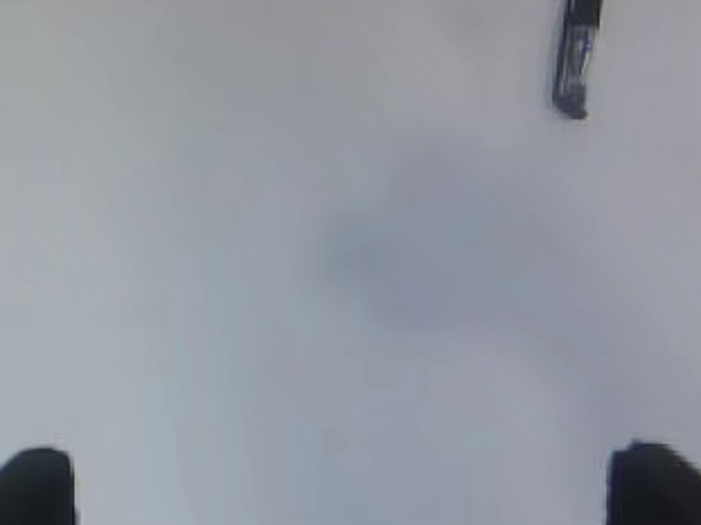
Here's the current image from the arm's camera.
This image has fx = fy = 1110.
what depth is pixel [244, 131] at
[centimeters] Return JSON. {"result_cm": 39.4}
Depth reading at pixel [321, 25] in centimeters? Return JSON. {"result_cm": 41.0}
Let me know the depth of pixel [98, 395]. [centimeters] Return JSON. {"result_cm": 36.1}
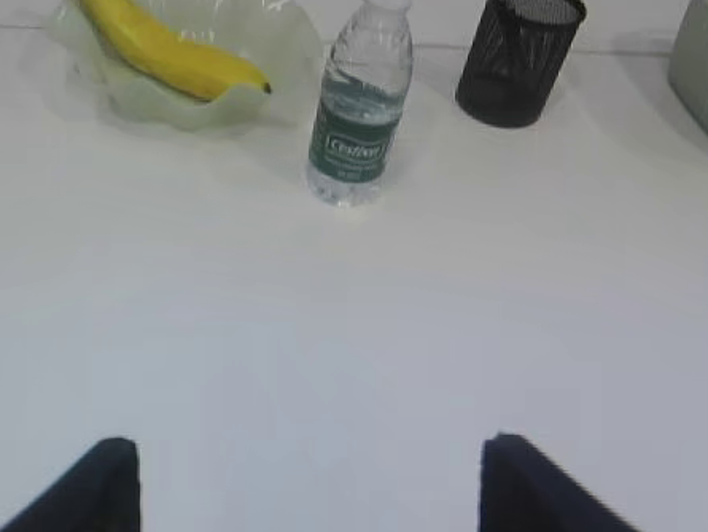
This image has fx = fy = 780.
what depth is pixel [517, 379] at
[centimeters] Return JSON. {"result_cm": 50.5}
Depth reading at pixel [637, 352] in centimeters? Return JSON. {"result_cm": 54.3}
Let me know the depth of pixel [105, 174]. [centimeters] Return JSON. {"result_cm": 56.9}
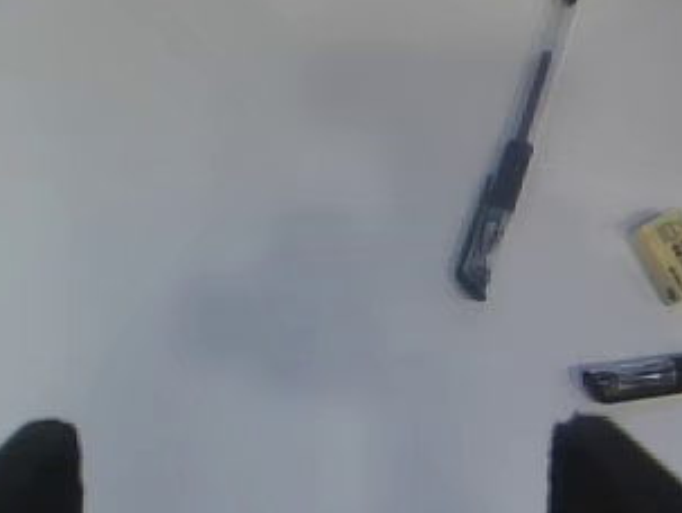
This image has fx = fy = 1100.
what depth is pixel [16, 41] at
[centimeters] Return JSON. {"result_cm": 38.6}
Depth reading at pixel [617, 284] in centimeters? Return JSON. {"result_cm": 43.5}
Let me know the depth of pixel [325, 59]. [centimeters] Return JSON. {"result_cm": 42.4}
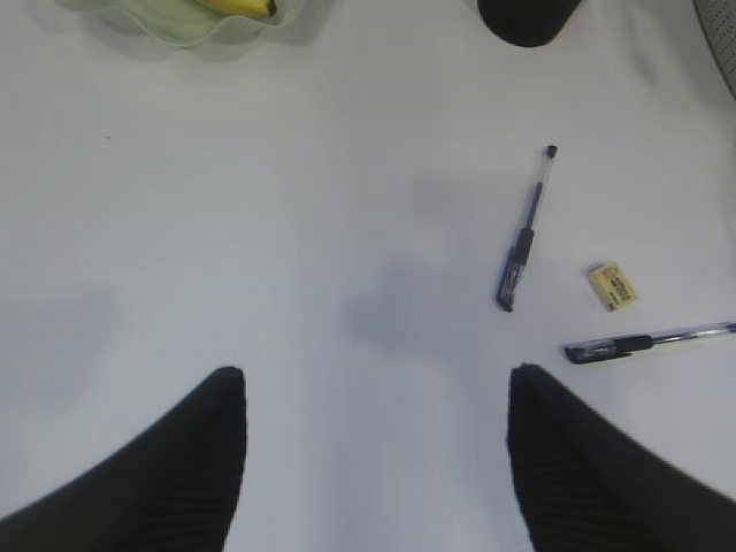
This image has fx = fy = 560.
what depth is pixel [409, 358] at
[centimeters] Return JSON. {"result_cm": 37.9}
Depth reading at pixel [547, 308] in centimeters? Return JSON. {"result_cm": 41.4}
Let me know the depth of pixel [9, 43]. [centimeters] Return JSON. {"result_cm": 40.1}
